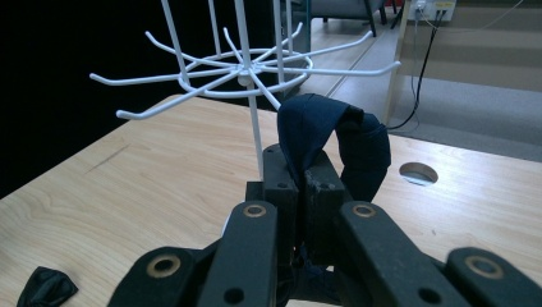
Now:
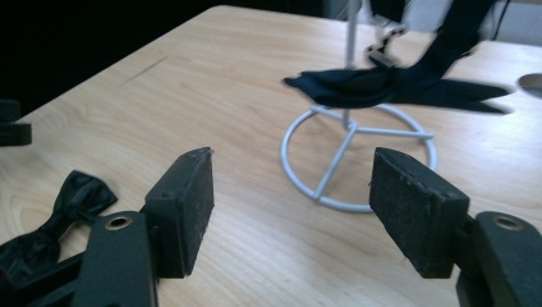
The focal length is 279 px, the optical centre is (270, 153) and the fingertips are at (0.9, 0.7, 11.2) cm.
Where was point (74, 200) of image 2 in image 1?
[37, 296]
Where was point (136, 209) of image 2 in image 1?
[95, 298]
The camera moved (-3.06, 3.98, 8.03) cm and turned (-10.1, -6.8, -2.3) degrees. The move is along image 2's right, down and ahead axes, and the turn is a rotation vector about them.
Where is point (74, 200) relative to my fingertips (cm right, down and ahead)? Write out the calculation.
Same point in image 1: (37, 296)
Lens distortion: small
Corrected for the turn = (37, 296) rotated by (10.1, 6.8, 2.3) degrees = (97, 222)
Parallax in x = 97 − 74 = 23 px
Pixels from centre = 97 − 270 = -173 px
Depth = (focal length × move right − pixels from centre × move ahead) ÷ parallax = (279 × (-3.06) − (-173) × 8.03) ÷ 23 = (-853.74 − (-1389.19)) ÷ 23 = 535.45 ÷ 23 = 23.3 cm
Right of the camera ≈ -16.5 cm
Down from the camera ≈ 4.0 cm
Offset = (right, down, depth) − fingertips = (-16.5, 4.0, 23.3) − (0.9, 0.7, 11.2) = (-17.4, 3.3, 12.1) cm
Is that point where the fingertips would close? no
